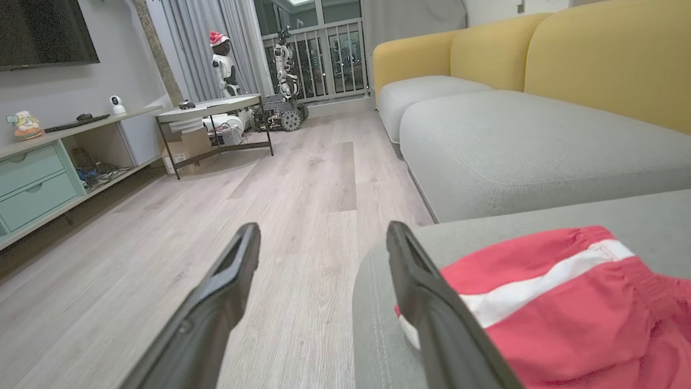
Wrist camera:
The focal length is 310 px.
Tell me how far it is between the garment seen at <570, 315> and the spot at pixel <204, 57>. [meters] Number only. 3.78
How far is the garment seen at <570, 315> from me, looking through this camera, in meters? Number only. 0.25
Find out if the spot at pixel <150, 90> is farther than 1 m from the camera
True or false? True
What's the distance to the spot at pixel <62, 102> from the camera position, in meters? Number only. 1.85
Is the spot at pixel <65, 227> more than 1 m from where the picture was taken? True or false? True
For this image, determine the depth of the spot at pixel <315, 125>. [meters] Number only. 3.19
What's farther from the viewpoint: the spot at pixel <268, 9> or the spot at pixel <29, 377>? spot at pixel <268, 9>
Depth to the spot at pixel <204, 57>, please. [meters] Number only. 3.26
